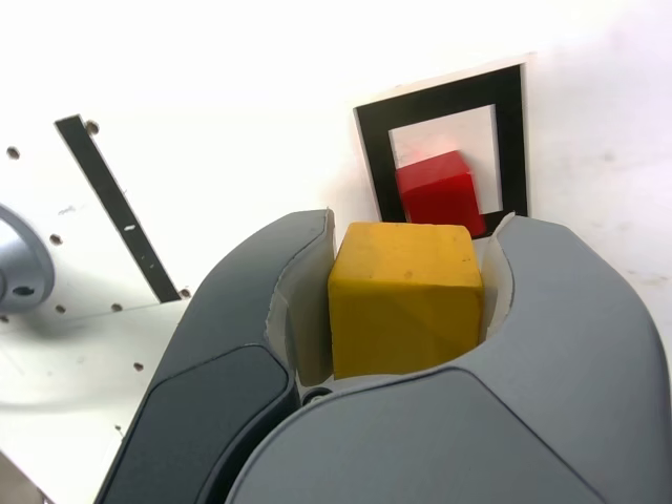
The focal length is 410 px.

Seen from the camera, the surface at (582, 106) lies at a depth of 24 cm.
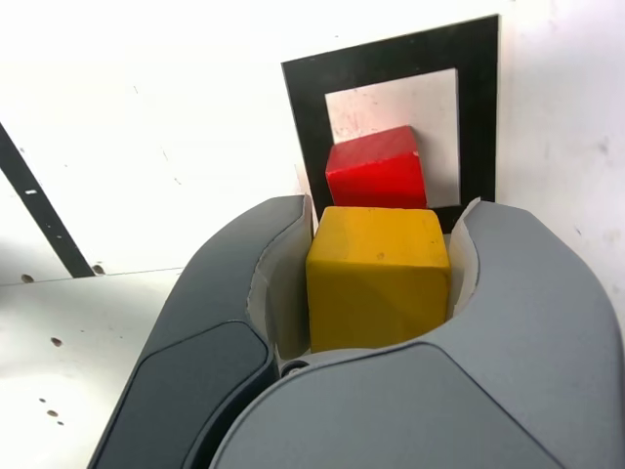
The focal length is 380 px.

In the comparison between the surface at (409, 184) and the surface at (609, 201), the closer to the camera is the surface at (409, 184).
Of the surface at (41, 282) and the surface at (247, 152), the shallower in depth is the surface at (247, 152).
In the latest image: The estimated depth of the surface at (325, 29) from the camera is 17 cm.
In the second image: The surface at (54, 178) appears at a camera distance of 23 cm.
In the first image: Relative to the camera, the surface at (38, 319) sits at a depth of 35 cm.
